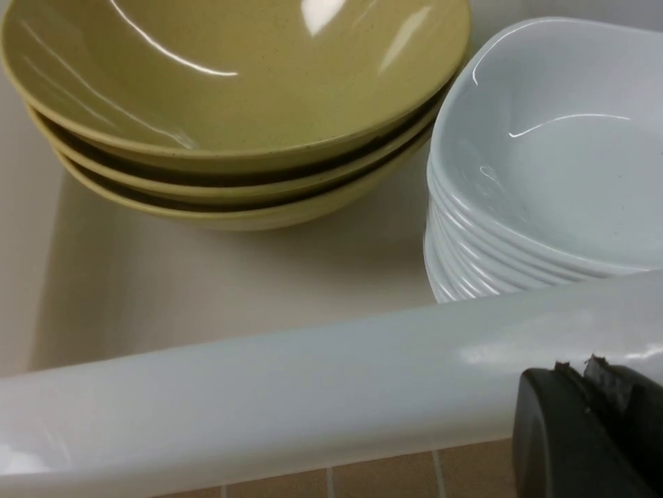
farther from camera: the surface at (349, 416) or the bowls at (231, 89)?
the bowls at (231, 89)
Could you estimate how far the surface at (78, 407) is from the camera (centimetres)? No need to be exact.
approximately 15 cm
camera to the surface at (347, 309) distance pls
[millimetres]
approximately 323 mm
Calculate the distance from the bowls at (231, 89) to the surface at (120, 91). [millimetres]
approximately 66 mm
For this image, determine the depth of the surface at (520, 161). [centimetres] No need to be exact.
approximately 25 cm
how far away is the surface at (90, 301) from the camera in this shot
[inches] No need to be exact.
approximately 14 in
